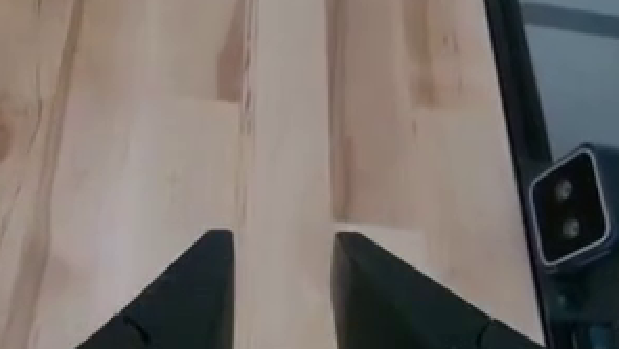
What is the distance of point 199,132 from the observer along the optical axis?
0.985ft

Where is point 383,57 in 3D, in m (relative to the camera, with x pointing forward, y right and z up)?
(0.346, 0.036, 0.059)

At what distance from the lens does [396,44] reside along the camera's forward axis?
351mm

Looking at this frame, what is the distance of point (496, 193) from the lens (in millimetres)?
326

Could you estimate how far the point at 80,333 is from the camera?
0.818ft

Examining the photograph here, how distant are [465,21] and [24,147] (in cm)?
23.5

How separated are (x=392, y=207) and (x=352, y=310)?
0.711 feet

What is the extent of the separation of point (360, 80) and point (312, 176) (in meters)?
0.061

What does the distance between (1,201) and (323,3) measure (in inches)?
7.39

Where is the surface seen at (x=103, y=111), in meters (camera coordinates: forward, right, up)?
(0.292, -0.092, 0.028)

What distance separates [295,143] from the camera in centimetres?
31.1

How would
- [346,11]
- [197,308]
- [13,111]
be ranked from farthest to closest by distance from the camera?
[346,11]
[13,111]
[197,308]

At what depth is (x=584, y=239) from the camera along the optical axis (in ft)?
0.921

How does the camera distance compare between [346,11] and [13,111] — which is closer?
[13,111]

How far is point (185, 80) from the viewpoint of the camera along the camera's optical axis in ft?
1.017

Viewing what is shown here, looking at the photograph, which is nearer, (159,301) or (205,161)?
(159,301)

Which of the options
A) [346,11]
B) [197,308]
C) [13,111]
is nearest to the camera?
[197,308]

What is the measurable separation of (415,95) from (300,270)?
111mm

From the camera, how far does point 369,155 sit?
0.317m

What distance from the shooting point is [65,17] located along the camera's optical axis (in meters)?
0.308

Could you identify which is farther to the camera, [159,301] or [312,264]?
[312,264]

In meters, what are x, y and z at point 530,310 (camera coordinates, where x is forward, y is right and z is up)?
(0.303, 0.093, -0.058)

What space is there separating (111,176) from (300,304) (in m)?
0.095
